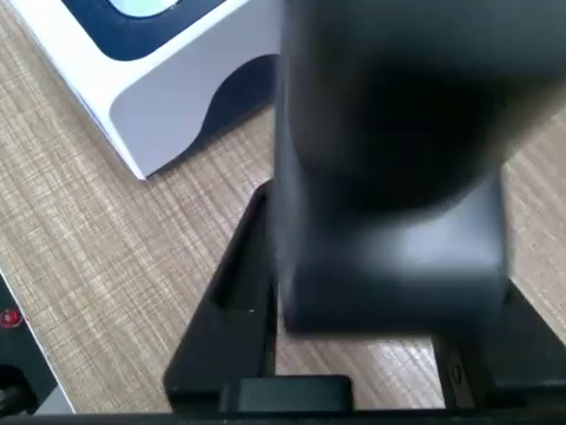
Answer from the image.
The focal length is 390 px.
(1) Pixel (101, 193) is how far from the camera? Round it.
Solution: About 17 centimetres
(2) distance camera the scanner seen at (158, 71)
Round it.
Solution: About 12 centimetres
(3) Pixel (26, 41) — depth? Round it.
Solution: About 18 centimetres
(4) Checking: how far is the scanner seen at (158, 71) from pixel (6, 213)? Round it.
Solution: About 9 centimetres
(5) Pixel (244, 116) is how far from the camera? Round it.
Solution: About 17 centimetres
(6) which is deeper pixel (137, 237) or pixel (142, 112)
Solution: Pixel (137, 237)
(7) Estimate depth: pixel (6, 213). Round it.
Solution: About 16 centimetres
